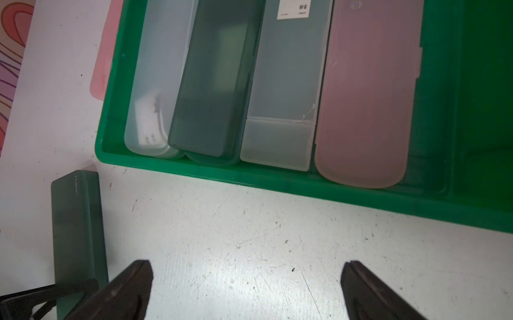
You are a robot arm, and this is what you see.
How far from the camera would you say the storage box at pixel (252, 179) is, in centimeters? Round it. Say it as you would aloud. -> seventeen centimetres
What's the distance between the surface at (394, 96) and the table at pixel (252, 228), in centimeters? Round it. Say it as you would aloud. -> nineteen centimetres
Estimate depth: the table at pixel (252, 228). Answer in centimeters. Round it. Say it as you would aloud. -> twenty-three centimetres
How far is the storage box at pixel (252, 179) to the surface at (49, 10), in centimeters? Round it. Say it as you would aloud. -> fifty-eight centimetres
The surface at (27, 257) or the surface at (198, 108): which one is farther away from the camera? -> the surface at (27, 257)
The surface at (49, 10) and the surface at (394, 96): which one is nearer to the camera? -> the surface at (394, 96)
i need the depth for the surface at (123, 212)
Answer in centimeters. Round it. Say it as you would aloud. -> twenty-eight centimetres
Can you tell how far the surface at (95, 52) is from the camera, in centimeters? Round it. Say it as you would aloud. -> thirty-four centimetres
